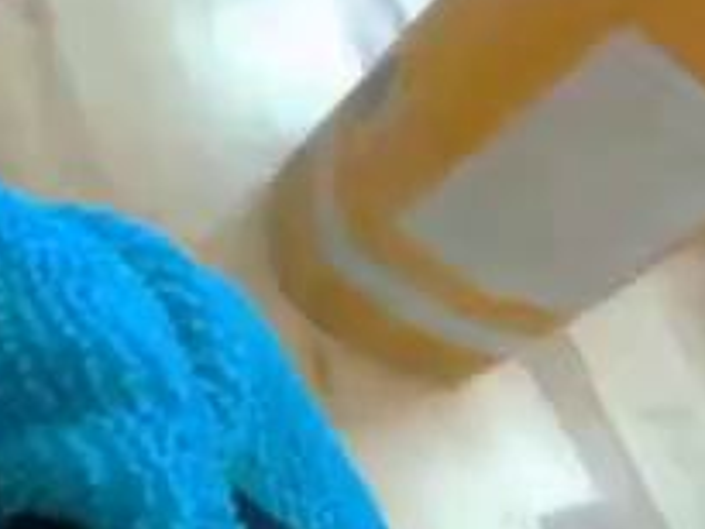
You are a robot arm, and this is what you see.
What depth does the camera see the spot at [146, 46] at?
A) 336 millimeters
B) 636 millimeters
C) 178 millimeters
A

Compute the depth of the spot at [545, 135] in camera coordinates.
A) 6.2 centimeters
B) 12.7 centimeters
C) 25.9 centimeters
C

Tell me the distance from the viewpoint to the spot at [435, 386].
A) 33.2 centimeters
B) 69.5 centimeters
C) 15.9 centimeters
A

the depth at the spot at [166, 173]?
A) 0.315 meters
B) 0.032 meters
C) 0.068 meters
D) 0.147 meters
A

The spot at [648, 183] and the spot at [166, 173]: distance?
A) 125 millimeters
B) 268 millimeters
A

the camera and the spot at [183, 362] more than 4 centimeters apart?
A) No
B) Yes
B

